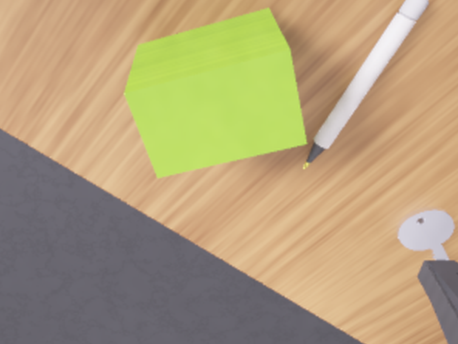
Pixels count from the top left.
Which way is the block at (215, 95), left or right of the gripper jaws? right
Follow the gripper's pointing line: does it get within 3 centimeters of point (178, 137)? yep
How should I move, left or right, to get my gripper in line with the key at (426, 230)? right
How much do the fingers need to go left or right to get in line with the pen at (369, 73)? right: 7.6 centimeters
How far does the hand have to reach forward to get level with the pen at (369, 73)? 10.9 centimeters
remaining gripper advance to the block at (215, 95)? 7.3 centimeters
